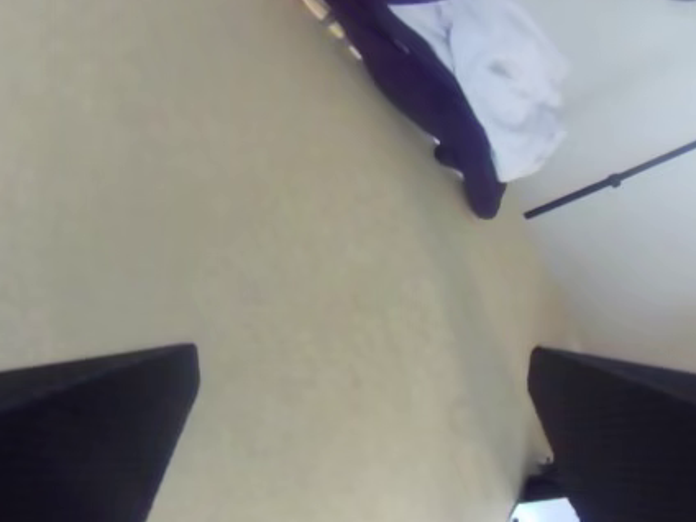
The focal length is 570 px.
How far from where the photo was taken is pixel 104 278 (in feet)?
0.874

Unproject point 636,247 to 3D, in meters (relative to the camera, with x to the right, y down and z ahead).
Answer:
(0.900, -0.032, 1.611)

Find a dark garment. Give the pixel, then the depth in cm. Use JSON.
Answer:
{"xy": [409, 77], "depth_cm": 49.6}

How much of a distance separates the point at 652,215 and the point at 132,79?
162.1cm

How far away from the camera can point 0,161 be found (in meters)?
0.237

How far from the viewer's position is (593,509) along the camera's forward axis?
83 mm

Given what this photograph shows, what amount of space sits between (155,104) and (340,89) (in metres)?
0.196

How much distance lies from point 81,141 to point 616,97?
1.682 metres

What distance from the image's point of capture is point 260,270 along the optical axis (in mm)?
346

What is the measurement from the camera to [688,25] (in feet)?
4.492

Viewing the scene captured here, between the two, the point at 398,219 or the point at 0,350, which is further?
the point at 398,219

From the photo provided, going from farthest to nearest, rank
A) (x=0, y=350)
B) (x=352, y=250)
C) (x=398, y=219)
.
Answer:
(x=398, y=219) → (x=352, y=250) → (x=0, y=350)

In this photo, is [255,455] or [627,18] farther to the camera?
[627,18]

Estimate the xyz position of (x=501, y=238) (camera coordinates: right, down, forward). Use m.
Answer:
(0.170, -0.023, 0.613)

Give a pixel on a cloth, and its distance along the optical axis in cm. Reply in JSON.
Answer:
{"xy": [512, 84], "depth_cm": 53.4}

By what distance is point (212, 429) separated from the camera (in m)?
0.285

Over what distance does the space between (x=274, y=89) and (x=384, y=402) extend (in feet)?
0.797

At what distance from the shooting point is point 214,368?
0.299 m

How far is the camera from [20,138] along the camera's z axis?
0.815 feet
